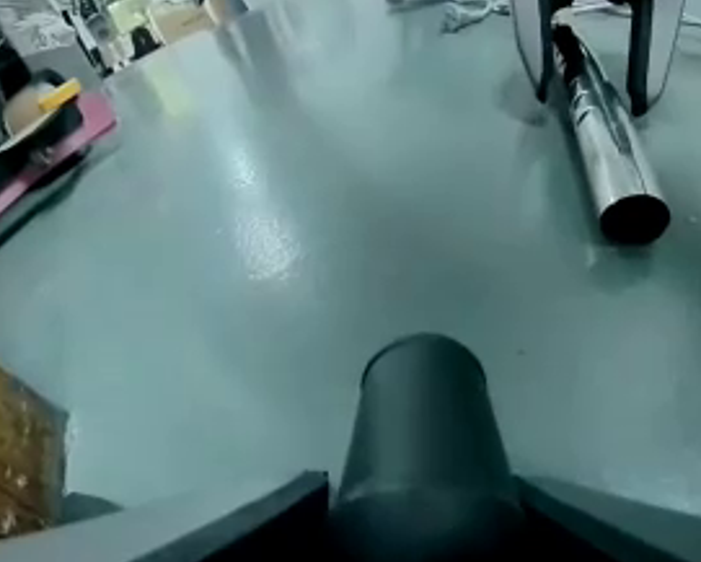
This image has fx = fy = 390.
The point at x=89, y=407 farther than the floor nozzle seen at x=428, y=405 by? Round it.
Around 8 cm.
What distance separates the point at x=699, y=138 from the camera? Round it.
Around 18 cm.
What's the range from the camera to the point at x=244, y=102? Round it.
Around 45 cm.
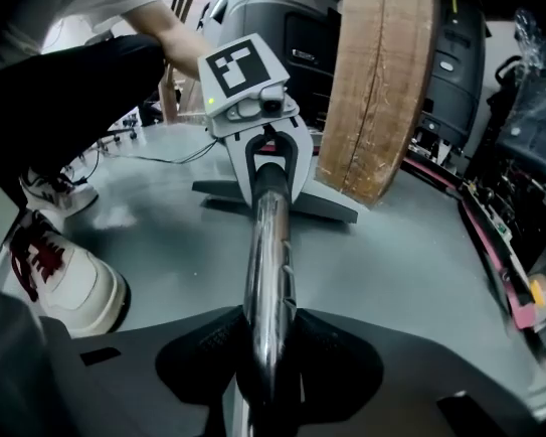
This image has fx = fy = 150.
The point at x=185, y=161 farther than the point at x=144, y=246 by? Round it.
Around 24 cm.
What distance separates the point at x=366, y=248 from the camera? Round it.
Around 21 cm.
What's the range from the camera to the metal wand seen at x=267, y=245? Round it.
Around 10 cm.
